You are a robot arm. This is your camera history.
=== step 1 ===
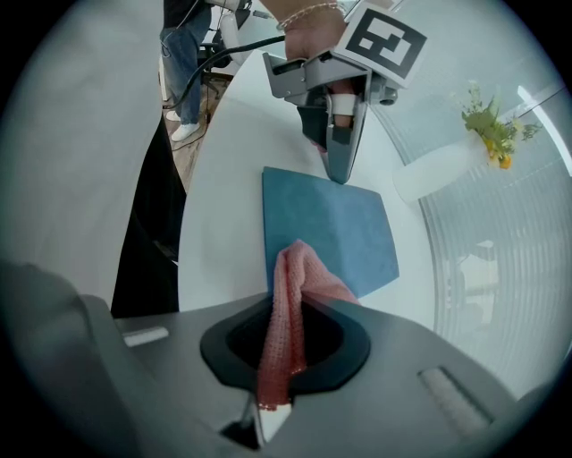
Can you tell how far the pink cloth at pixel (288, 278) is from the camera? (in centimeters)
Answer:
10.8
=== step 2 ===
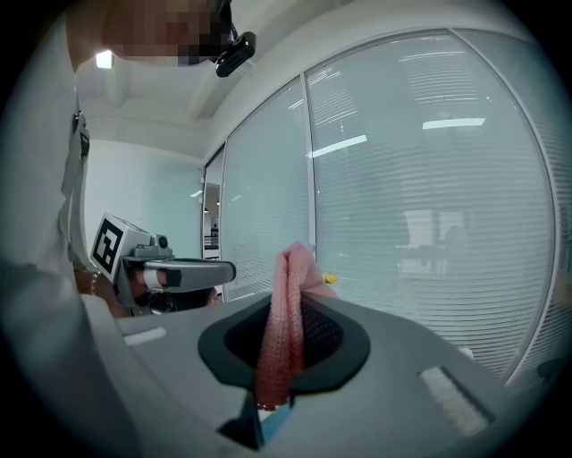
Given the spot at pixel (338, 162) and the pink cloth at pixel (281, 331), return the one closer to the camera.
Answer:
pink cloth at pixel (281, 331)
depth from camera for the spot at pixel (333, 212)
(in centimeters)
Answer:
57.8
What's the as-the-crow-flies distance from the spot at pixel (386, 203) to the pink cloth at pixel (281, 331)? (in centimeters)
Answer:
54.2
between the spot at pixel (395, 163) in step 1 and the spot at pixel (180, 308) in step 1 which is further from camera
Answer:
spot at pixel (395, 163) in step 1
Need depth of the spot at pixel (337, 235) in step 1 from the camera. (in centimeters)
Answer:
15.5
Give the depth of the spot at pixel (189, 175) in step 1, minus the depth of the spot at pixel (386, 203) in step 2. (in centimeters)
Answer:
48.2
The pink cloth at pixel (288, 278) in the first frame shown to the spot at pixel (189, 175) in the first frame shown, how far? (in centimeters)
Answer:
124.4
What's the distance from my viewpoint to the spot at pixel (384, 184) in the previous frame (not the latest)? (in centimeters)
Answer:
27.2
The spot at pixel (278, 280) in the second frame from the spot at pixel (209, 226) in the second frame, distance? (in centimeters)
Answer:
246.9
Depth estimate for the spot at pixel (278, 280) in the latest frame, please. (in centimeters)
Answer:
10.4
